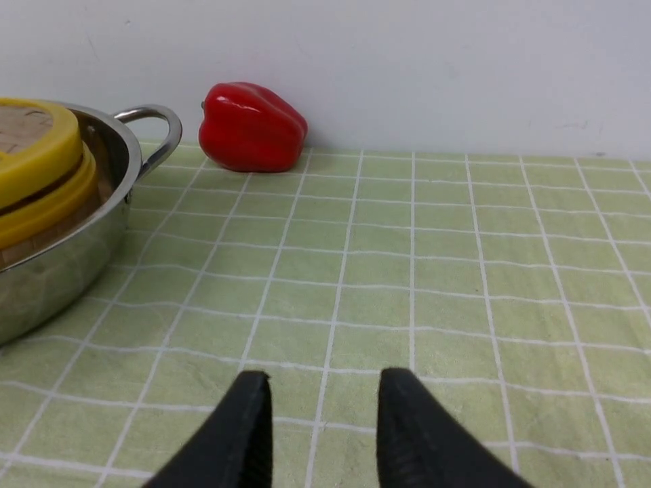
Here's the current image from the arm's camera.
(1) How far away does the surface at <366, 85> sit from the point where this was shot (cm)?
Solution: It's about 50.6 centimeters away.
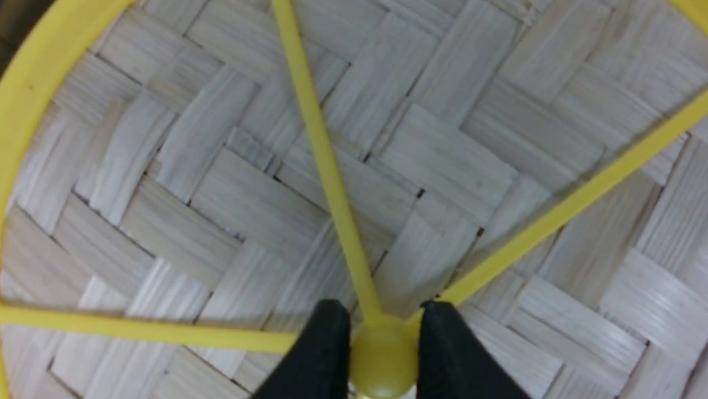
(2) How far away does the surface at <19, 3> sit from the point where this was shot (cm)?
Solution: It's about 14.8 centimeters away.
